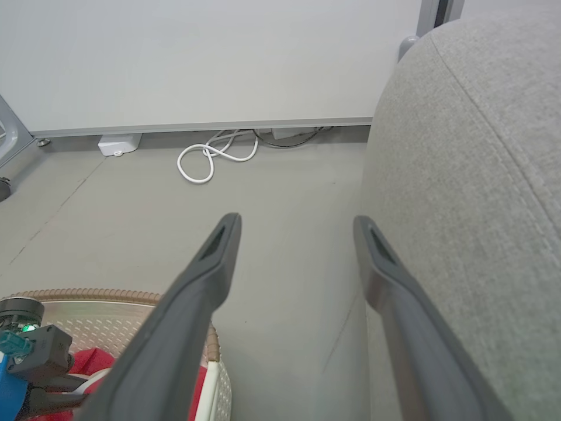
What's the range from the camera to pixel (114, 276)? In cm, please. about 51.2 centimeters
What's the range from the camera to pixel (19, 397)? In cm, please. about 21.3 centimeters
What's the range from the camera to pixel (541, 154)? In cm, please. about 10.4 centimeters
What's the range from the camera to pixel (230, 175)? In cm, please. about 66.6 centimeters
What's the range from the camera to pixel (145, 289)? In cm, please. about 48.7 centimeters
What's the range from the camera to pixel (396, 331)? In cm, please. about 6.7 centimeters
